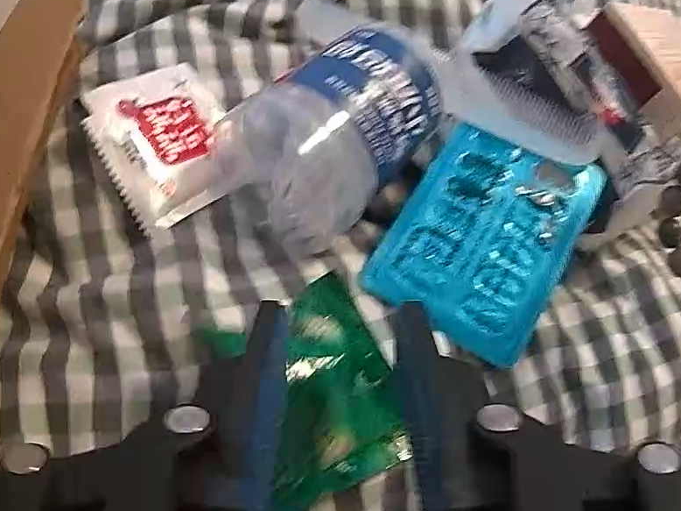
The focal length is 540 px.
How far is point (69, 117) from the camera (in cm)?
21.0
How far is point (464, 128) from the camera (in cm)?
23.1
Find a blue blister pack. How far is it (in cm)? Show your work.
Pixel: (481, 243)
Endpoints: (412, 196), (562, 274)
Apparent size = sqrt((562 - 412)**2 + (274 - 196)**2) = 169 px
Real size ~ 6.9 cm
Depth = focal length * real size / apparent size = 540 * 6.9 / 169 = 22.0 cm
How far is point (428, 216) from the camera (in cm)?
21.2
